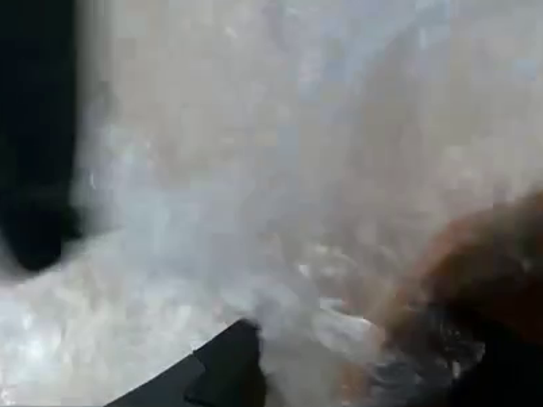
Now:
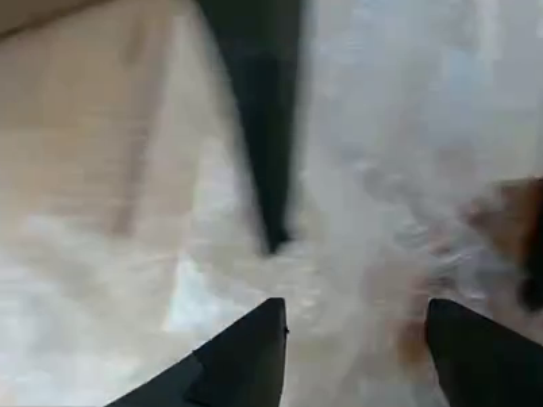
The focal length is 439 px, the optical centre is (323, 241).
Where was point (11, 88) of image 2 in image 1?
out of view
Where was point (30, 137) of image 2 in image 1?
out of view
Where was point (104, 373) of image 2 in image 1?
out of view
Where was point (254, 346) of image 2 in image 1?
on the gripper
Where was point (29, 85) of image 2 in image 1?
out of view
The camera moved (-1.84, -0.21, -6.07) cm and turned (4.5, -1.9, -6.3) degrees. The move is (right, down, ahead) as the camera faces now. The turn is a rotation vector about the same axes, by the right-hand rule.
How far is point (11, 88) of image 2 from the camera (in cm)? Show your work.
Same point in image 1: out of view, so can't triangulate
Estimated depth ≈ 24.1 cm
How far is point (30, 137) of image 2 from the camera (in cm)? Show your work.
Same point in image 1: out of view, so can't triangulate
Estimated depth ≈ 23.5 cm
